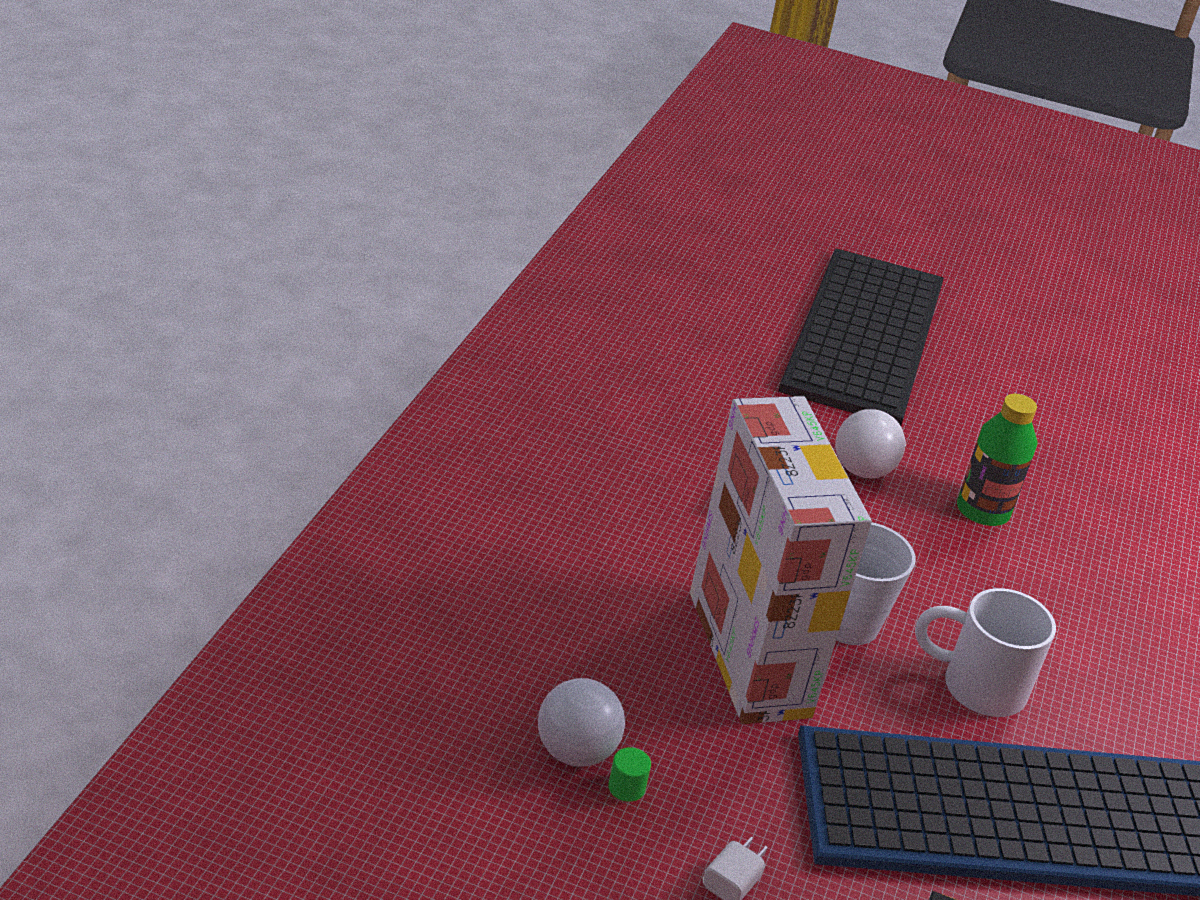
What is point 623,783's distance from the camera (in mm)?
1256

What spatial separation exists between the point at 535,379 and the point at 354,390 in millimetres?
1124

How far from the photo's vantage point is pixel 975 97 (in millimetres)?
2366

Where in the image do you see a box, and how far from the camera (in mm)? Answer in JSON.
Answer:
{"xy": [777, 558], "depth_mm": 1253}

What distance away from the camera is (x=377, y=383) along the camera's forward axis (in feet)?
9.123

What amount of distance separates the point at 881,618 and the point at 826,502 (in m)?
0.218

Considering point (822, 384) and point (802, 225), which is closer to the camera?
point (822, 384)

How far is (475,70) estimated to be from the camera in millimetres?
3759

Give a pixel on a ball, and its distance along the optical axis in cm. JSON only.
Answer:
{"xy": [581, 722], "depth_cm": 124.8}

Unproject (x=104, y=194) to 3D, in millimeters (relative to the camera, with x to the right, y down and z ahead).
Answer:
(-930, -480, 3138)

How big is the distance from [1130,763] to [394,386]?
1.667 metres

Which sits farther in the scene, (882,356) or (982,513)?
(882,356)

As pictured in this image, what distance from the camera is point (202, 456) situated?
8.443 feet

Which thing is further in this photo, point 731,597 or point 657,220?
point 657,220

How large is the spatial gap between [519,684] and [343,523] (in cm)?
24.0

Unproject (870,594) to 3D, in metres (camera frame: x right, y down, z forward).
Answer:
(0.225, 0.120, 1.390)

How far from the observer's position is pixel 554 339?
1747 mm

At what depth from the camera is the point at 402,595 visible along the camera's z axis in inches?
55.66

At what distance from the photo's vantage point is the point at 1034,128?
7.578 ft
